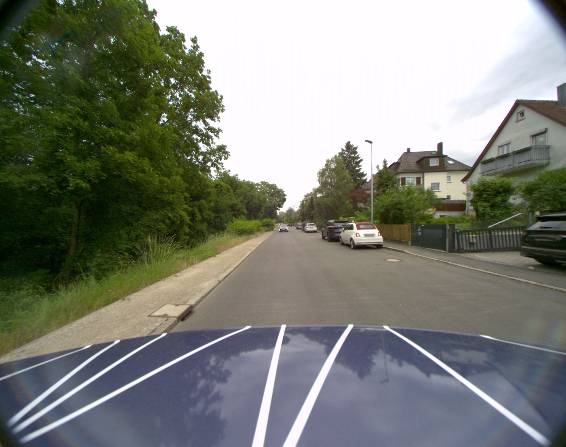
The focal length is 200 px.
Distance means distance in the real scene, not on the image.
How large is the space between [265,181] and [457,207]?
210 feet

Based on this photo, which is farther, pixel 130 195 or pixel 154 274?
pixel 130 195

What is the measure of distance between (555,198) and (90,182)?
64.1 feet

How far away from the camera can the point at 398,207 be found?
1218 cm

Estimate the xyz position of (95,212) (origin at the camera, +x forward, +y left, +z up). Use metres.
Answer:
(7.93, 7.51, 0.54)

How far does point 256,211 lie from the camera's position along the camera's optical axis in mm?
38245

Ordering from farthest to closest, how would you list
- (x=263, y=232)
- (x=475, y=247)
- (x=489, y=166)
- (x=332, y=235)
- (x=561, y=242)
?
(x=263, y=232) > (x=489, y=166) > (x=332, y=235) > (x=475, y=247) > (x=561, y=242)

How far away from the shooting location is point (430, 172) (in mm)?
28108

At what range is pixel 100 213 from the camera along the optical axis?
7911 mm

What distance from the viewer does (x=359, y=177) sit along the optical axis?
167ft

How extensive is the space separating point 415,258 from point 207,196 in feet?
69.0

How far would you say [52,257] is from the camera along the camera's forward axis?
327 inches

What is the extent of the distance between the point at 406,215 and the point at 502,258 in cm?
466

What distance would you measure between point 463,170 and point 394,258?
28736 mm

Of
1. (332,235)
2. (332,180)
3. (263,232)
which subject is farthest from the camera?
(332,180)

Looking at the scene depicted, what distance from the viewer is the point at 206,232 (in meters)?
23.2

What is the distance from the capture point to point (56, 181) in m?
5.51

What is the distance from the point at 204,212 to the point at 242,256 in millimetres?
13047

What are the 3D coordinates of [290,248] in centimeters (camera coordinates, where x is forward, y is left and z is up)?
(1293, -40, -150)

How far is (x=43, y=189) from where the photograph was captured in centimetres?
519

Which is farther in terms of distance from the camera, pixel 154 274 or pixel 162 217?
pixel 162 217

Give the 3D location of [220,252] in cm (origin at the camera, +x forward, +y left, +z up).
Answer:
(1067, 340, -142)

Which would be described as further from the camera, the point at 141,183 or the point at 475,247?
the point at 475,247
